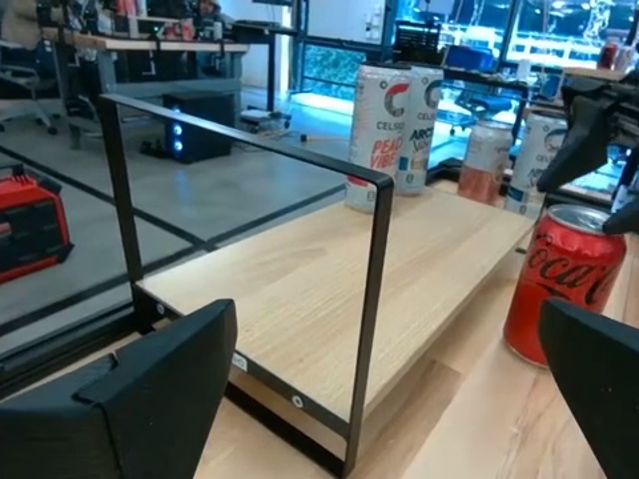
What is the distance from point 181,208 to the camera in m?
2.514

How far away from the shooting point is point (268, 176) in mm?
3154

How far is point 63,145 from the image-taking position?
10.833 ft

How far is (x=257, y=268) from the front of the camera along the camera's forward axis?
1.228 feet

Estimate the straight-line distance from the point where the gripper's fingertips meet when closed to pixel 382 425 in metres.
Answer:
0.212

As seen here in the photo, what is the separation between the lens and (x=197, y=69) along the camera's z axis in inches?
122.93

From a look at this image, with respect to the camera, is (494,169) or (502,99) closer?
(494,169)

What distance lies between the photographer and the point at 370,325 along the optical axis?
20.1 cm

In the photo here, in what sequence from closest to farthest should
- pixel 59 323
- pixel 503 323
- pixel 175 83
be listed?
pixel 503 323, pixel 59 323, pixel 175 83

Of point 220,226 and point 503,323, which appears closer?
point 503,323

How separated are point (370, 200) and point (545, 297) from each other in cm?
22.4

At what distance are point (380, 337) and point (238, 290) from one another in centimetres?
11.7

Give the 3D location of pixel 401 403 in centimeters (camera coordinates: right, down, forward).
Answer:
(6.0, 12.0, 30.8)

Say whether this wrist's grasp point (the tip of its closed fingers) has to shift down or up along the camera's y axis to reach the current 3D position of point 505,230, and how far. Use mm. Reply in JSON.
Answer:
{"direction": "up", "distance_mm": 30}

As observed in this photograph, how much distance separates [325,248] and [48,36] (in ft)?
9.879

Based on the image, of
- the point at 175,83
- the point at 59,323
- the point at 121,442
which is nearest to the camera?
the point at 121,442

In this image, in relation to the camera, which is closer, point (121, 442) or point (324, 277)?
point (121, 442)

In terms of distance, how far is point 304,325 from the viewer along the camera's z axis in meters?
0.308

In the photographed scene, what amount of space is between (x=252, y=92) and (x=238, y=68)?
0.668 meters

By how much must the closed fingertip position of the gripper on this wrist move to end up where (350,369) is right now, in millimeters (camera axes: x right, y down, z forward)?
(3, 62, 163)

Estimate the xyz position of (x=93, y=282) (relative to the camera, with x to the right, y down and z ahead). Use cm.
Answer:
(-91.6, 17.7, 181.1)

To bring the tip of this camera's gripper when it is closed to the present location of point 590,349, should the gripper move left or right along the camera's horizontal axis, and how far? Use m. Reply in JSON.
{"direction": "right", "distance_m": 0.038}

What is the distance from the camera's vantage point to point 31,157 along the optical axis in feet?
9.790

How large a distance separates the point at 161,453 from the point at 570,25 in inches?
140.26

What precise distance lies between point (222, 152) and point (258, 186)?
2.442ft

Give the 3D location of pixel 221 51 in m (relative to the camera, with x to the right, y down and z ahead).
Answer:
(-0.655, -1.270, 2.960)

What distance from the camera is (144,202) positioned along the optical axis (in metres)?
2.519
